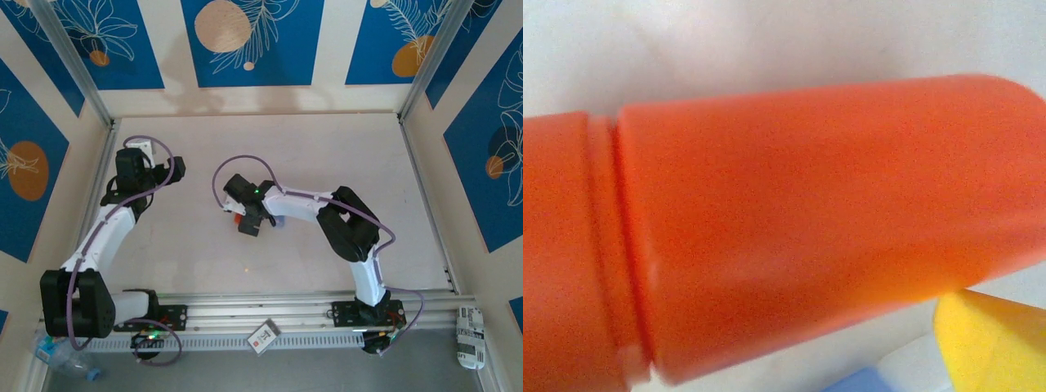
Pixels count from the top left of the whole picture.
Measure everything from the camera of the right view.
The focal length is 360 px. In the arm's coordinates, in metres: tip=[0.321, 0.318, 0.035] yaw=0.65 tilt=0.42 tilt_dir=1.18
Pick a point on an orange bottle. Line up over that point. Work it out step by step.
Orange bottle: pixel (769, 230)
Spot straight below the gripper: (732, 271)
Gap right in the image ≈ -0.007 m (as if seen from straight overhead; perspective puts the point's pixel right of the landing spot)
Gap up in the image ≈ 0.032 m
Image right, in the arm's axes = (cos(yaw), sin(yaw)) = (cos(0.65), sin(0.65)) = (0.796, 0.605)
Image up, in the arm's axes = (-sin(yaw), cos(yaw)) = (-0.605, 0.796)
Move = gap right * image right + gap up * image up = -0.007 * (0.796, 0.605) + 0.032 * (-0.605, 0.796) = (-0.025, 0.021) m
Goal = tip + move = (0.321, 0.318) + (-0.025, 0.021) = (0.296, 0.339) m
Distance to move = sqrt((-0.025)^2 + 0.021^2) = 0.033 m
Already lined up (within 0.02 m)? 0.033 >= 0.02, so no
